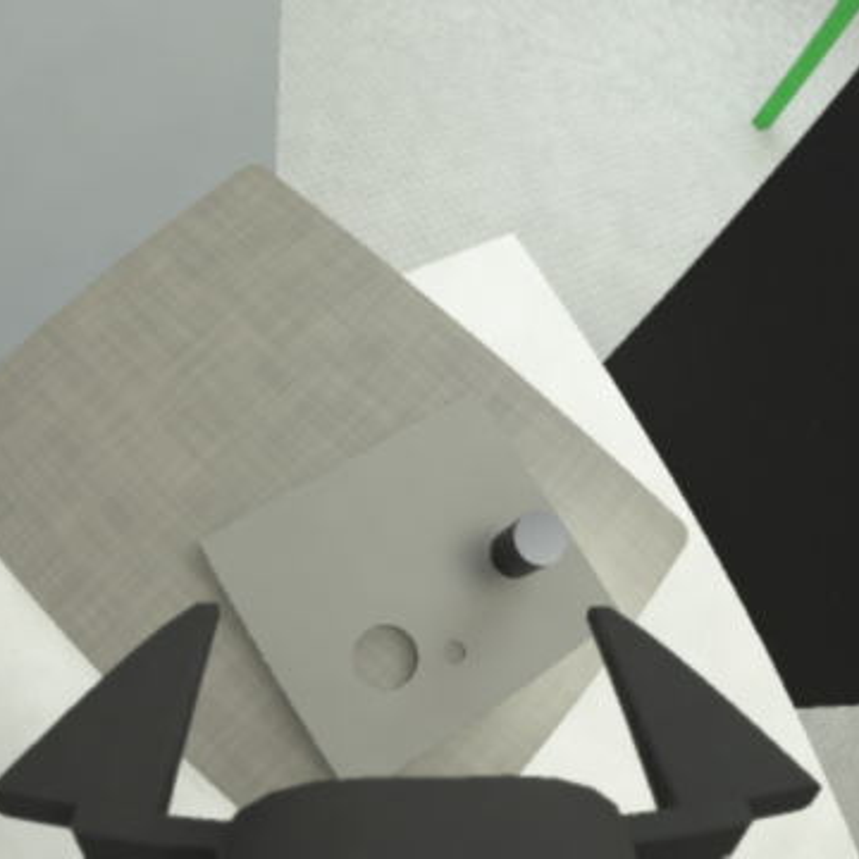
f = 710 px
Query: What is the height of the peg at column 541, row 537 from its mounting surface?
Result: Approximately 3.7 centimeters
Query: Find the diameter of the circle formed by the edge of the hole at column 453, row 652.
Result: Approximately 1.1 centimeters
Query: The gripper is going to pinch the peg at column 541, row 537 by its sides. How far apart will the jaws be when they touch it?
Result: Approximately 2.4 centimeters
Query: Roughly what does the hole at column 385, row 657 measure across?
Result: Approximately 3.0 centimeters
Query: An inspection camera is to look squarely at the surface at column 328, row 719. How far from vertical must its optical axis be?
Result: Approximately 0°
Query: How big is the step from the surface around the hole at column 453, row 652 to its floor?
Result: Approximately 0.4 centimeters
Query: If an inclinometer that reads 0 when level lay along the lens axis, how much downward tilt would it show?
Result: Approximately 67°
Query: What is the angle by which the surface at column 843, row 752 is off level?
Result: Approximately 0°
